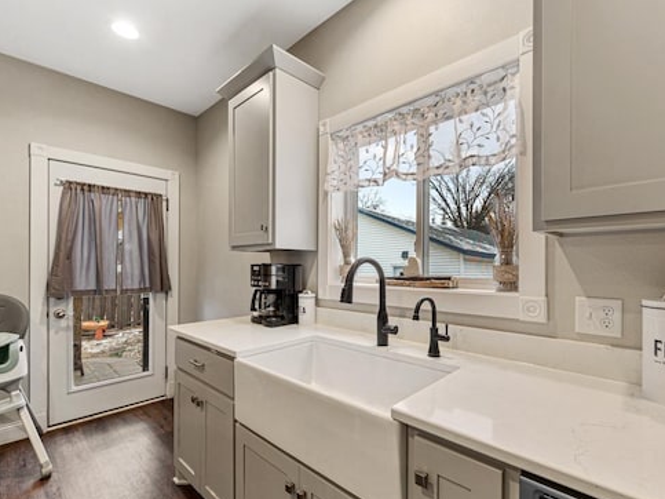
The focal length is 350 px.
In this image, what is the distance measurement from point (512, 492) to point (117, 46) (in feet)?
10.2

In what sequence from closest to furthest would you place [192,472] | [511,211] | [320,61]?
1. [511,211]
2. [192,472]
3. [320,61]

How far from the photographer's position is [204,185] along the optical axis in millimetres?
3424

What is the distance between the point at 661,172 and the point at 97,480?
9.44ft

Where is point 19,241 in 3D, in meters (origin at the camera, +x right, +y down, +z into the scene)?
(-2.19, -0.05, 2.60)

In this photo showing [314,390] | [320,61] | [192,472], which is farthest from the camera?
[320,61]

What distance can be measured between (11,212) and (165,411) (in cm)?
187

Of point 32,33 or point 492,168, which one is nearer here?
point 492,168

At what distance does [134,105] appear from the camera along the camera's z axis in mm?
3152

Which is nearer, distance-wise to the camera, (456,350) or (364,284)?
(456,350)

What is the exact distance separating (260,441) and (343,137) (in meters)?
1.58

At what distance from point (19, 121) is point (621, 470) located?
3.61 m

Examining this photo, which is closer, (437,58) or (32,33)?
(437,58)

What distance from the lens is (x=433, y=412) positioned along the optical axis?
85 cm

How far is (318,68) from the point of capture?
86.8 inches

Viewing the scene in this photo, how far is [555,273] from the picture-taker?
1.20m

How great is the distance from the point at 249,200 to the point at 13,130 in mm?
1849

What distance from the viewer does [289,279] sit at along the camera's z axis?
2135 millimetres

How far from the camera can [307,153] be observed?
2.13 m

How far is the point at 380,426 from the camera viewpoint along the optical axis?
3.01ft

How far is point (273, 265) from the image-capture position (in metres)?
2.10

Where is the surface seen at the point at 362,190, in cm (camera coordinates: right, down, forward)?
(19, -35, 210)

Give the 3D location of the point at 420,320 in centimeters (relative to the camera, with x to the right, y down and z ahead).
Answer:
(41, 32, 159)
